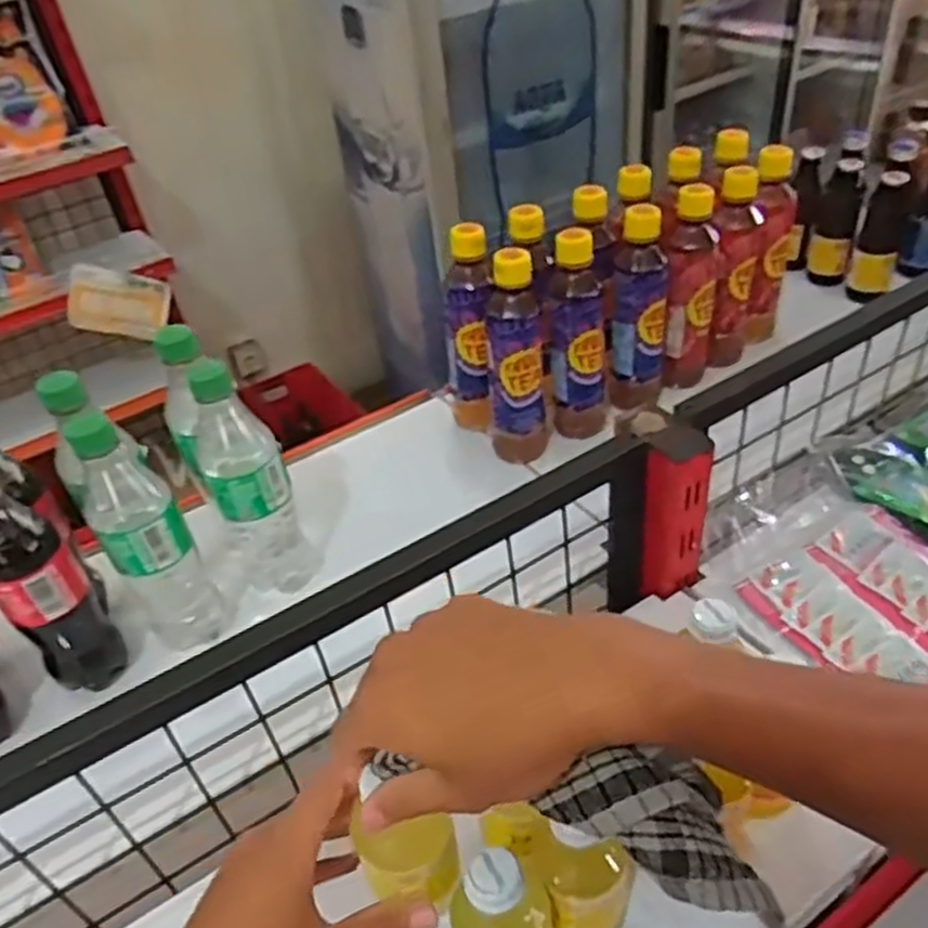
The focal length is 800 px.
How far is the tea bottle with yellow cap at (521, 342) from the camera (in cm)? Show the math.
Edges: (513, 246), (522, 464)
Real size: about 20.3 cm
Size in the image = sqrt((522 - 513)^2 + (464 - 246)^2) = 218 px
Depth = focal length * real size / size in the image = 800 * 20.3 / 218 = 74.5 cm
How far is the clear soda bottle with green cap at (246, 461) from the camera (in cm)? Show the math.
Edges: (199, 359), (292, 593)
Real size: about 20.2 cm
Size in the image = sqrt((292 - 199)^2 + (593 - 359)^2) = 252 px
Depth = focal length * real size / size in the image = 800 * 20.2 / 252 = 64.1 cm
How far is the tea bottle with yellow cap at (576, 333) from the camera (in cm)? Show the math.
Edges: (569, 226), (582, 439)
Real size: about 20.4 cm
Size in the image = sqrt((582 - 569)^2 + (439 - 226)^2) = 213 px
Depth = focal length * real size / size in the image = 800 * 20.4 / 213 = 76.6 cm
